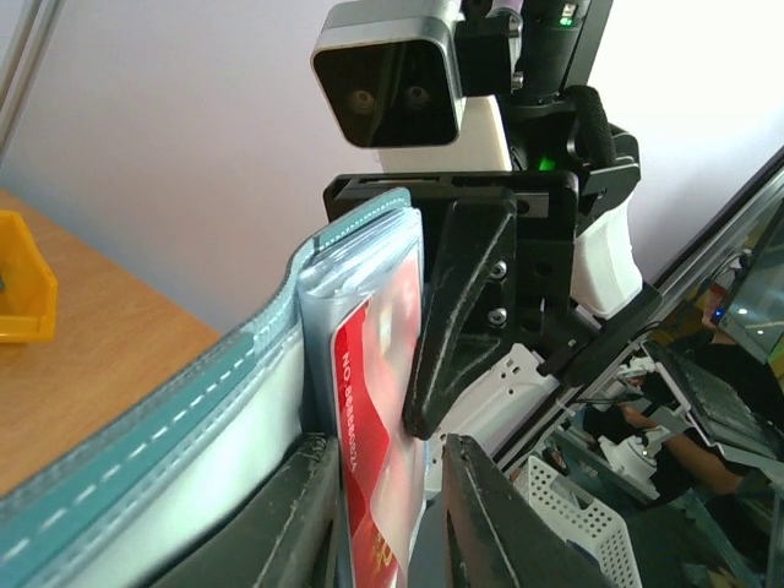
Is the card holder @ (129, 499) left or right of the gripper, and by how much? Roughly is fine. Left: 0.03 m
